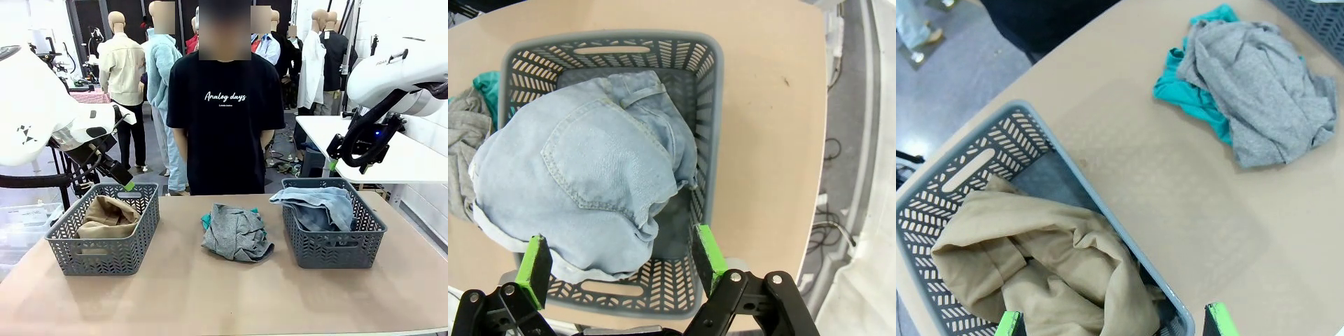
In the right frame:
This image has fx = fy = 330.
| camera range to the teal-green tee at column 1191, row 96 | 41.4 cm. |
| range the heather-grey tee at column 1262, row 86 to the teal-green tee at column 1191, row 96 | 9.3 cm. |
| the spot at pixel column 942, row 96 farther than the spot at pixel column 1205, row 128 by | 116.9 cm. |
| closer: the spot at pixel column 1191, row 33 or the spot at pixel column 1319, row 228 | The spot at pixel column 1319, row 228. |
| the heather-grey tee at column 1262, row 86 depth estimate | 37.6 cm. |
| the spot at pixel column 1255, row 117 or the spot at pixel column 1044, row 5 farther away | The spot at pixel column 1044, row 5. |
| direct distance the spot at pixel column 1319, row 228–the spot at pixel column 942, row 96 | 179.2 cm. |
